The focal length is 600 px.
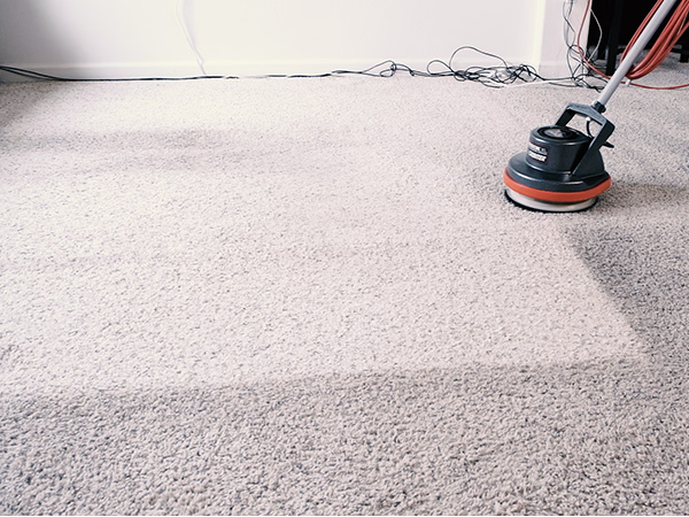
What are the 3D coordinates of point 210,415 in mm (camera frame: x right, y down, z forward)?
(-177, 207, 796)

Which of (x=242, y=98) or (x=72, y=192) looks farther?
(x=242, y=98)

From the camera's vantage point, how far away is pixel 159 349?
0.92m

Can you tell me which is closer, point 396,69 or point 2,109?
point 2,109

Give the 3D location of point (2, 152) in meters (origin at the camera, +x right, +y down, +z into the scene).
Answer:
(-0.99, -0.31, 1.74)

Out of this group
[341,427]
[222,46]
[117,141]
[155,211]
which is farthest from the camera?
[222,46]

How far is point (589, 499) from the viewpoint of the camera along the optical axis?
0.67 metres

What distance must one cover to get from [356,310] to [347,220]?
36 centimetres

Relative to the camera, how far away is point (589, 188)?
4.24 feet

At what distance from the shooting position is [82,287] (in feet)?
3.58

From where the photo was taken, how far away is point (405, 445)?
749 mm

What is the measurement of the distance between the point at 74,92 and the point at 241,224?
1507 mm

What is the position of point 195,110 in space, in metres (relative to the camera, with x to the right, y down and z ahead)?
(-0.53, -0.52, 2.14)

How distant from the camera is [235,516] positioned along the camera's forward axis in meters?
0.67

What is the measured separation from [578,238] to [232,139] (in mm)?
1071

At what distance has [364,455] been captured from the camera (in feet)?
2.42

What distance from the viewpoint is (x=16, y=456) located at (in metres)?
0.74

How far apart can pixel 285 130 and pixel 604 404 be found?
54.0 inches

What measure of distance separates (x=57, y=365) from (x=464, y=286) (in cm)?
67

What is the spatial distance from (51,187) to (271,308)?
0.82 m

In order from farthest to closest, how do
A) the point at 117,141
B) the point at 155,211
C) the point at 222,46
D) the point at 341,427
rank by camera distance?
the point at 222,46 > the point at 117,141 > the point at 155,211 > the point at 341,427

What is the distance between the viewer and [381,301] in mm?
1028

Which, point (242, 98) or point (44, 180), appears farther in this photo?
point (242, 98)
